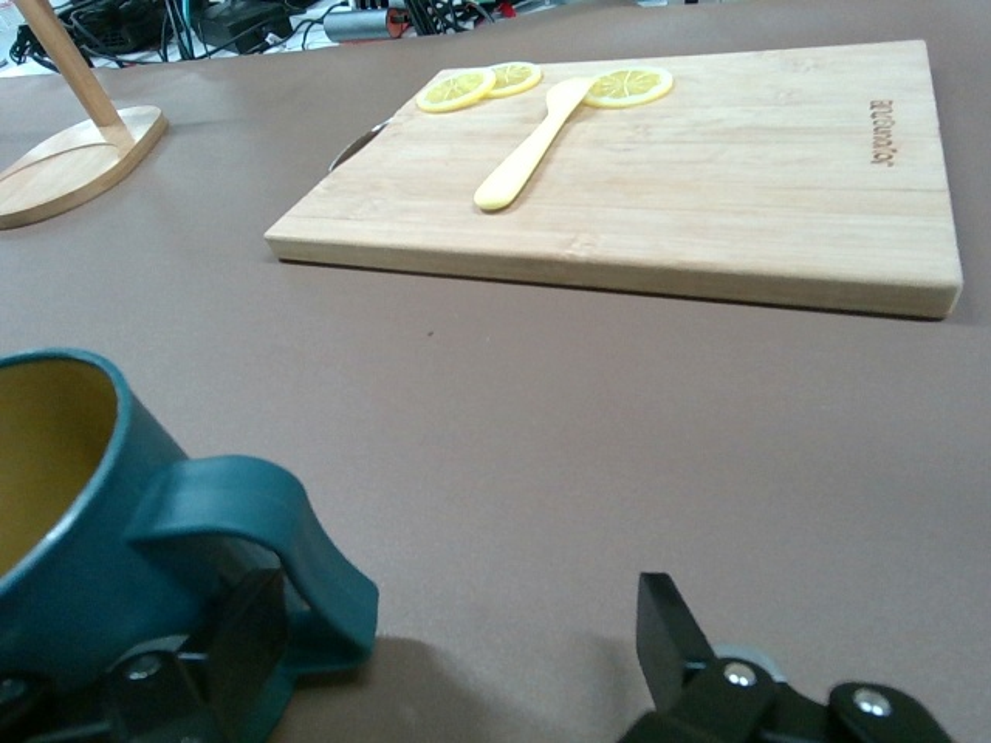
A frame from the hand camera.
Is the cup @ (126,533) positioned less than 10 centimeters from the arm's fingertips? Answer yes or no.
yes

